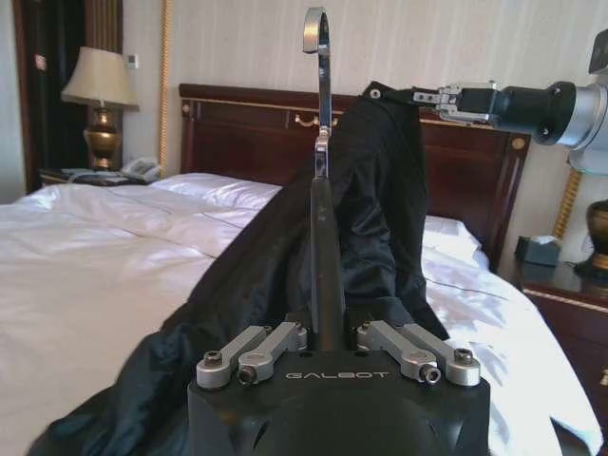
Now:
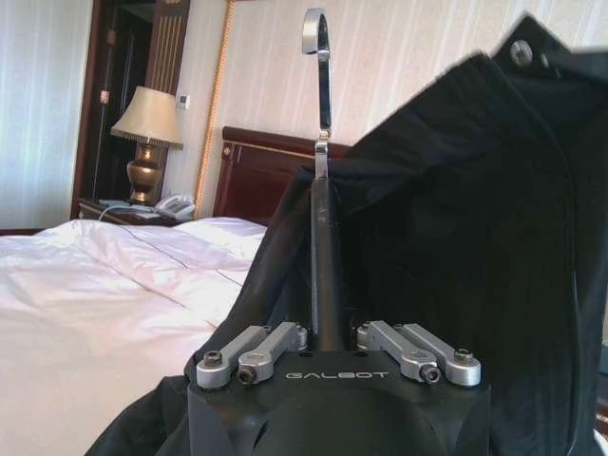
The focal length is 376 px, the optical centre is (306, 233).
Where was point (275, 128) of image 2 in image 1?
[232, 81]
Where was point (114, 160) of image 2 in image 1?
[62, 127]
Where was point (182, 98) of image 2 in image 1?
[131, 57]
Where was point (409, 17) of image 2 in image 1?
out of view
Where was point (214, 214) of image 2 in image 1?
[181, 171]
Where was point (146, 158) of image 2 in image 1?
[103, 122]
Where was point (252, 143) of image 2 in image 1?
[211, 98]
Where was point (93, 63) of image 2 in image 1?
[21, 23]
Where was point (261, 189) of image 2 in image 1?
[225, 143]
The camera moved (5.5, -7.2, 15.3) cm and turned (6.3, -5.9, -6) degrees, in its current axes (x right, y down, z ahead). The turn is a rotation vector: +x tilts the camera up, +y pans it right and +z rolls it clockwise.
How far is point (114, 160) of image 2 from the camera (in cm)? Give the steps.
Same point in image 1: (62, 127)
Lens distortion: small
Corrected for the turn = (62, 127) rotated by (-6.3, 5.9, 6) degrees = (128, 154)
Parallax in x = 128 - 114 = 14 px
Pixels from centre = 128 - 306 = -178 px
Depth = (focal length × move right - pixels from centre × move ahead) / parallax = (376 × 5.5 - (-178) × 15.3) / 14 = (2068 - (-2723.4)) / 14 = 4791.4 / 14 = 342.2 cm
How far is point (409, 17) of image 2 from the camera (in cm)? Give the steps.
Same point in image 1: out of view, so can't triangulate
Estimated depth ≈ 176.1 cm
